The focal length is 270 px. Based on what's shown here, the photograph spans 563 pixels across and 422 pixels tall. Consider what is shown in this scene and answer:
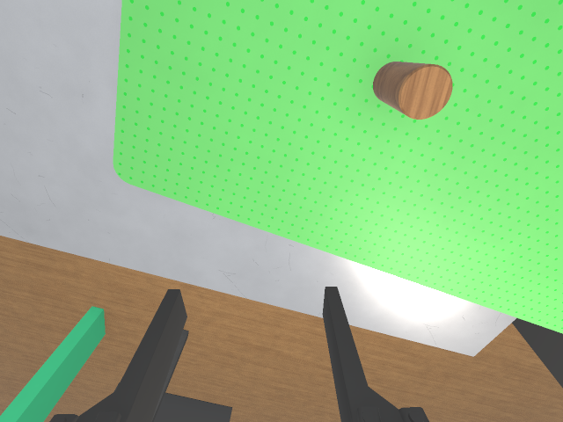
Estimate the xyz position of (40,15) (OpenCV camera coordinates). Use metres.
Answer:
(-0.179, -0.146, 0.205)

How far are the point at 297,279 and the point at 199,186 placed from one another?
0.152 metres

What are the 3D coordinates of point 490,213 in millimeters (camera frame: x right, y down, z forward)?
(196, 2, 257)

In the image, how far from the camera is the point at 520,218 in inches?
10.15

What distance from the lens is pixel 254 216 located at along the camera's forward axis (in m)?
0.277

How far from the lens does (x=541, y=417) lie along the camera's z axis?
185.8cm

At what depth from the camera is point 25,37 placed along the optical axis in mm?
212

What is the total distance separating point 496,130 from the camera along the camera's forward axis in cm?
22.1

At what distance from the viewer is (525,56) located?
19.5 cm

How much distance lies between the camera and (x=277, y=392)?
1.926 meters

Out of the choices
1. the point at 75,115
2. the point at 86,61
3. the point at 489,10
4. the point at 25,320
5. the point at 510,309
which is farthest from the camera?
the point at 25,320

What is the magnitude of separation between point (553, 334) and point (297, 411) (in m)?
1.811

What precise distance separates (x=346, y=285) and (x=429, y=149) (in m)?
0.171

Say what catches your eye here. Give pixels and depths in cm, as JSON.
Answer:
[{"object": "cylinder", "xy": [413, 88], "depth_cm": 15.0}]

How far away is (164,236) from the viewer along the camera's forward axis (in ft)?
0.985

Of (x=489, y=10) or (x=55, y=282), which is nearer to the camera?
(x=489, y=10)

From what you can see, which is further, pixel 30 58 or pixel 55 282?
pixel 55 282

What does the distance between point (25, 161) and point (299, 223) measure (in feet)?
0.896
